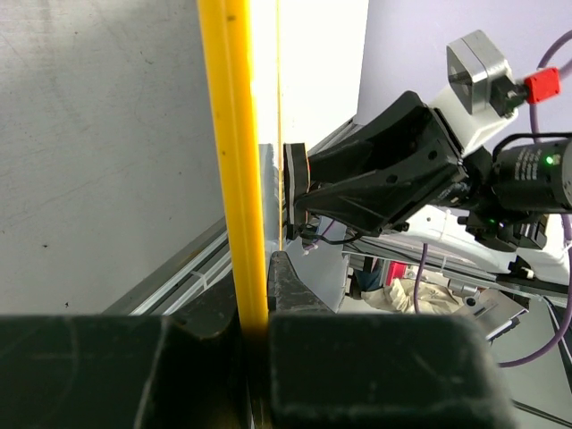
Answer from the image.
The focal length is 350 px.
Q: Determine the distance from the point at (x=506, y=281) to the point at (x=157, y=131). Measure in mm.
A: approx 555 mm
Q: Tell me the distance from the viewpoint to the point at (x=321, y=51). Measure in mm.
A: Depth: 487 mm.
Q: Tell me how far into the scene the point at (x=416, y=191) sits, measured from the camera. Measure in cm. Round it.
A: 27 cm or so.
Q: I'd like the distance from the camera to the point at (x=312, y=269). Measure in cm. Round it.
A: I'd estimate 72 cm.
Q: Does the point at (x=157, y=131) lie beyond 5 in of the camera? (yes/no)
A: yes
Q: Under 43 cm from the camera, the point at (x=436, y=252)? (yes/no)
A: no
